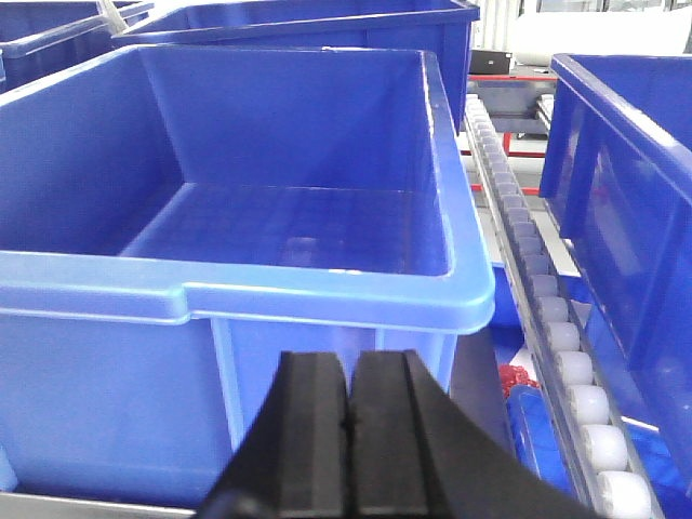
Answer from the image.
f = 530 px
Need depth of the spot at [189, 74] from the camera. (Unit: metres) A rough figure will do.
Relative to the camera, the spot at [189, 74] sits at a depth of 0.63 metres.
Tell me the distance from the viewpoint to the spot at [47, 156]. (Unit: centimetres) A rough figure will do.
In this image, the depth of the spot at [47, 156] is roughly 46 centimetres.
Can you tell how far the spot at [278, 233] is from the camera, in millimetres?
The camera sees the spot at [278, 233] at a depth of 581 millimetres.
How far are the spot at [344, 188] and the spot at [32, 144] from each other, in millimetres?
The distance separating the spot at [344, 188] and the spot at [32, 144] is roughly 348 millimetres.
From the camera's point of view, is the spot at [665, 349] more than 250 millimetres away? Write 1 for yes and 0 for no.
1
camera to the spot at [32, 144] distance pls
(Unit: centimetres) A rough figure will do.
From the lens, the spot at [32, 144] is about 44 centimetres away.
